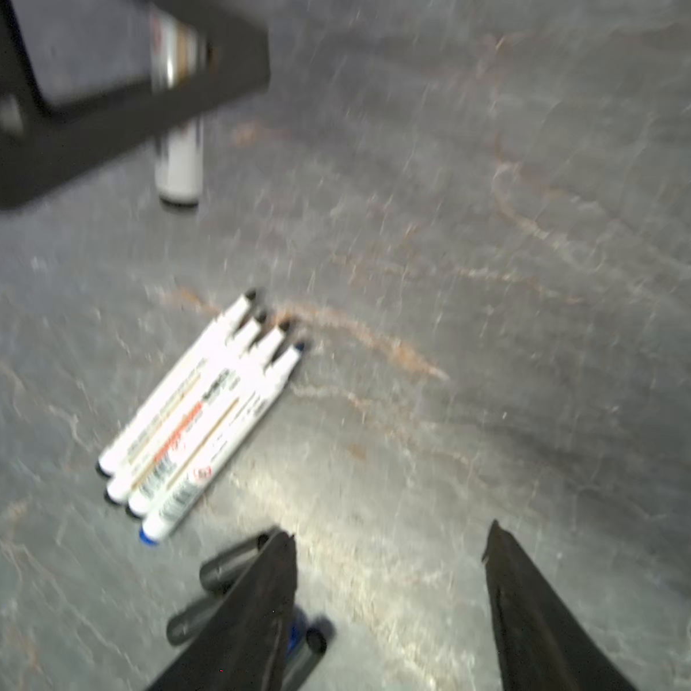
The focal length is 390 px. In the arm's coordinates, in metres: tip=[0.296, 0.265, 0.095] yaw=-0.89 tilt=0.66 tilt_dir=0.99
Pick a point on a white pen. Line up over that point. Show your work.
White pen: pixel (182, 493)
Spot straight below the gripper: (430, 480)
Error right in the picture ≈ -0.124 m
Error up in the picture ≈ -0.009 m
Picture right, in the arm's axes = (cos(yaw), sin(yaw)) = (cos(-0.89), sin(-0.89)) = (0.629, -0.777)
Picture up, in the arm's axes = (-sin(yaw), cos(yaw)) = (0.777, 0.629)
Move = error right * picture right + error up * picture up = -0.124 * (0.629, -0.777) + (-0.009) * (0.777, 0.629) = (-0.085, 0.091) m
New position = tip + move = (0.296, 0.265) + (-0.085, 0.091) = (0.211, 0.356) m
Distance to move = sqrt((-0.085)^2 + 0.091^2) = 0.125 m
Lined up already (within 0.02 m)? 0.125 >= 0.02, so no
